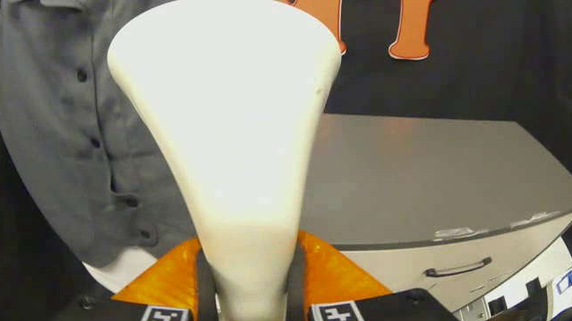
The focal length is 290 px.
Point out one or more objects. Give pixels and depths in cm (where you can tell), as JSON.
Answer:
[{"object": "black cloth wall", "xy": [525, 35]}, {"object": "garment steamer", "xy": [230, 141], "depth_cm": 11.1}, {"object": "grey bench", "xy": [428, 176], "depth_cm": 40.7}, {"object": "dark grey buttoned shirt", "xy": [76, 79], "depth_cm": 25.9}, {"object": "drawer handle", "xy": [456, 270], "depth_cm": 34.4}]

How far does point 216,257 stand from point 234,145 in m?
0.056

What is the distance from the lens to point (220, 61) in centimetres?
10.6

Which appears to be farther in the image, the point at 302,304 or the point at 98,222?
the point at 98,222

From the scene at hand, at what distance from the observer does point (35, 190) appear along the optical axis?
12.92 inches

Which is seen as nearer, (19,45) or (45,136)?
(19,45)

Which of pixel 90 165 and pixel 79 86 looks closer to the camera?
pixel 79 86

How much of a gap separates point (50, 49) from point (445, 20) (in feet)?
3.863

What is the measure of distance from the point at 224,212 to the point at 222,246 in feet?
0.058

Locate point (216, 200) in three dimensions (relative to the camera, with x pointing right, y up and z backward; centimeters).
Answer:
(-2.7, -1.9, -11.2)

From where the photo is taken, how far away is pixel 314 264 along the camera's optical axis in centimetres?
11.5

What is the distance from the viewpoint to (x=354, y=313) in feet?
0.244

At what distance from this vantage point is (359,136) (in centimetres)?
47.5

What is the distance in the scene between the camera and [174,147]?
0.111m

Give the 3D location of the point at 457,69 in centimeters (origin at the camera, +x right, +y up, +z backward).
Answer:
(72.2, 38.6, -98.1)

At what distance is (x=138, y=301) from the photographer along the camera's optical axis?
79 mm

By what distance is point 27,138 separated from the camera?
0.961 feet

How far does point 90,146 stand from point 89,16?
0.623ft
